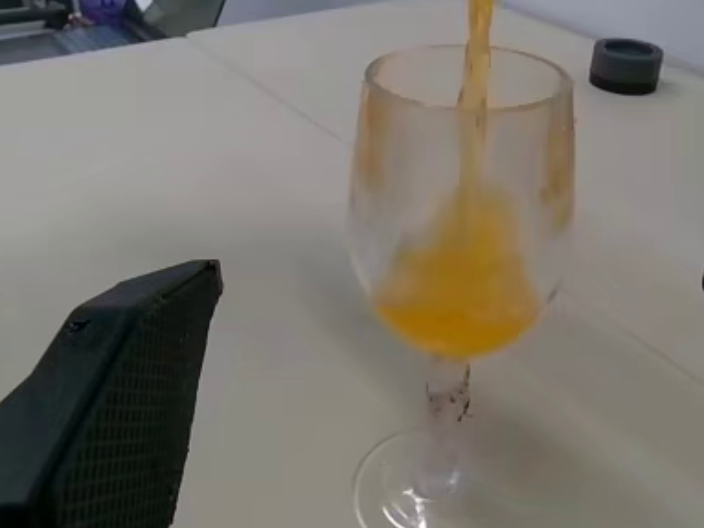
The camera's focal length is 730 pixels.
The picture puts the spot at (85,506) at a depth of 65 millimetres.
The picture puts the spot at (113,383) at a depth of 70 millimetres.
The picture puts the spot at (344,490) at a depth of 289 millimetres.
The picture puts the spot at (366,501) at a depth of 285 millimetres.
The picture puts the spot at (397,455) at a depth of 303 millimetres.
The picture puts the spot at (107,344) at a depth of 73 millimetres.
